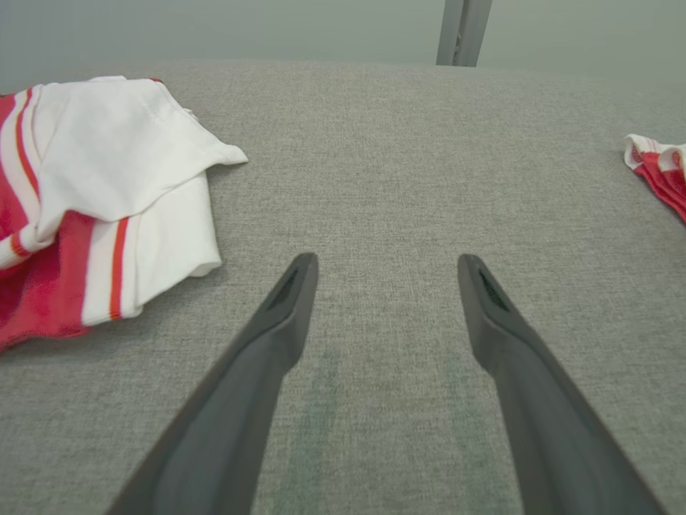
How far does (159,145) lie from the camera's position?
0.656 ft

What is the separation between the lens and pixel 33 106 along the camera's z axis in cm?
20.2

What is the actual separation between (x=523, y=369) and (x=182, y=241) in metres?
0.141

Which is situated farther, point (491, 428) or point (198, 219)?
point (198, 219)

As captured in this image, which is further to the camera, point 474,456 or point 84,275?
point 84,275

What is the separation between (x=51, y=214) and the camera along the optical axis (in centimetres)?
13.9

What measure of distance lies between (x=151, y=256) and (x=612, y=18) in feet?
2.557

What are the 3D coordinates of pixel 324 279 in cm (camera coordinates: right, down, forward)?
(-0.8, 1.0, 15.7)

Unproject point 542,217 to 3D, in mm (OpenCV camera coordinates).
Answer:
(108, -22, 177)

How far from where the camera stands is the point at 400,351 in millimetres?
136

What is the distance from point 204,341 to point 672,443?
180 millimetres

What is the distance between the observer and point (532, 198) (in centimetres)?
18.7

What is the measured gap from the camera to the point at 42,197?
0.147 metres

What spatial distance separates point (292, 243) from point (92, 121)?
126 mm

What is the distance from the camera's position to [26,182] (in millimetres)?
174

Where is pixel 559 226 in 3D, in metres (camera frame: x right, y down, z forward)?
(0.115, -0.016, 0.173)

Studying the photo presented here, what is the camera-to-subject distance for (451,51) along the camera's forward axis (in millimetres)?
581

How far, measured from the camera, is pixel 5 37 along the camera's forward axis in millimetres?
559

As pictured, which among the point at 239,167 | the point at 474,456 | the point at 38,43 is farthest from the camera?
the point at 38,43

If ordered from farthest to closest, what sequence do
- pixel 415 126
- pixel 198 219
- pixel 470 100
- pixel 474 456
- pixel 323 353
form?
pixel 470 100
pixel 415 126
pixel 198 219
pixel 323 353
pixel 474 456

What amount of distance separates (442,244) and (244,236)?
0.097 meters

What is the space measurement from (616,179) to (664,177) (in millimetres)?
26

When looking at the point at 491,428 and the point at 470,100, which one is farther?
the point at 470,100
